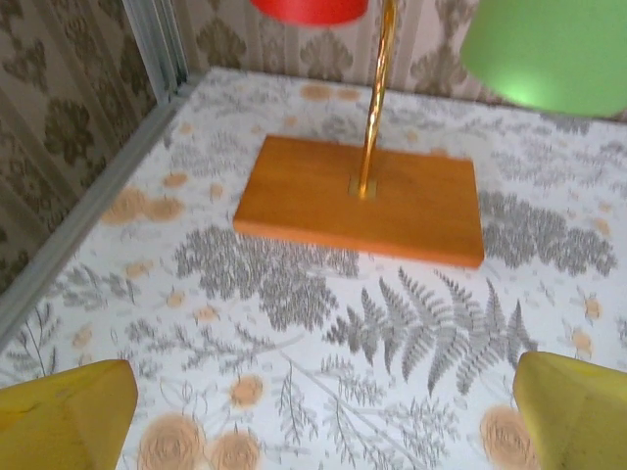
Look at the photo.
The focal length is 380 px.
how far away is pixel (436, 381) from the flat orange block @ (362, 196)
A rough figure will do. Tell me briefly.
roughly 17 cm
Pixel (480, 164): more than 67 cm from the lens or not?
No.
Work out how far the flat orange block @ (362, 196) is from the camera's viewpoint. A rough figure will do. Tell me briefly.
The flat orange block @ (362, 196) sits about 35 cm away.
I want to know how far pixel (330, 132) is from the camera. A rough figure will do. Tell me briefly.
It's roughly 43 cm from the lens.
